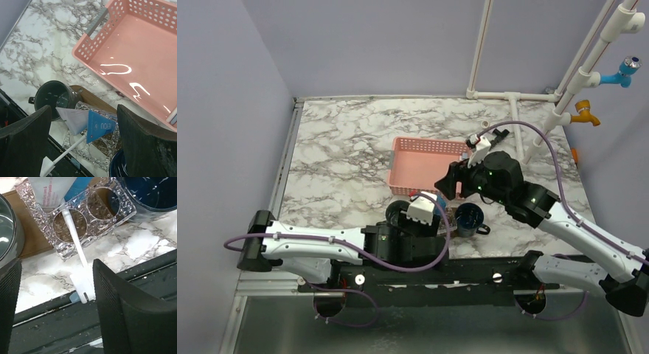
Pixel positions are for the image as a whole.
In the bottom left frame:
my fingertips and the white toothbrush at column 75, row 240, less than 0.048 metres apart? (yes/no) no
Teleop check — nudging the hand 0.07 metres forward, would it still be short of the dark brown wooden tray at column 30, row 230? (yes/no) yes
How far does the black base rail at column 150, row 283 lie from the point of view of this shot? I'd estimate 0.335 metres.
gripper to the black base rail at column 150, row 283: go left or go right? Looks like right.
